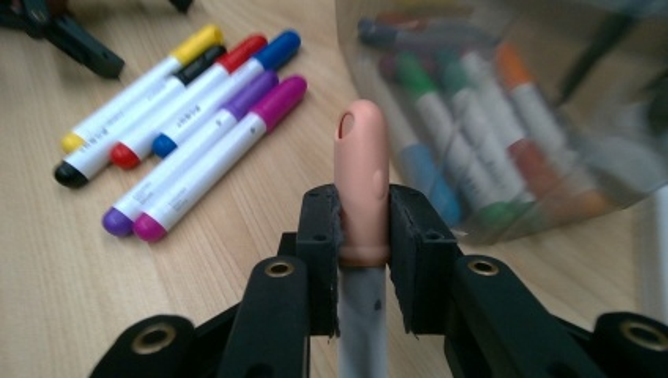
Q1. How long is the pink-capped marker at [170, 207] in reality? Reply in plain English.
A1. Maybe 132 millimeters.

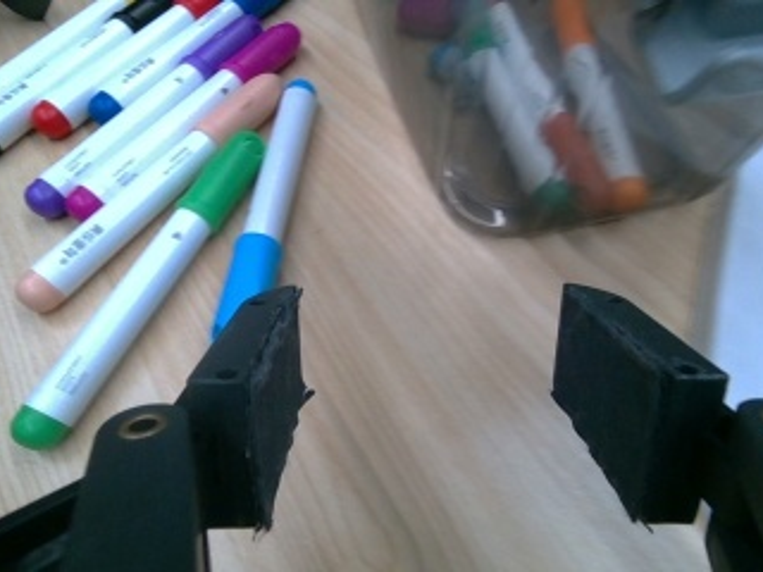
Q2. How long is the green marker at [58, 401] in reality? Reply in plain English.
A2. Maybe 134 millimeters.

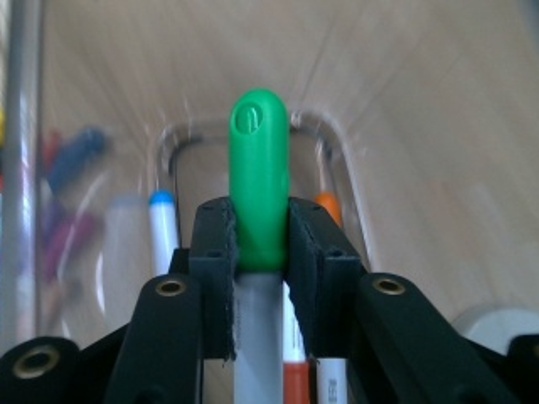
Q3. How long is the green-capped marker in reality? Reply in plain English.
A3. Maybe 51 millimeters.

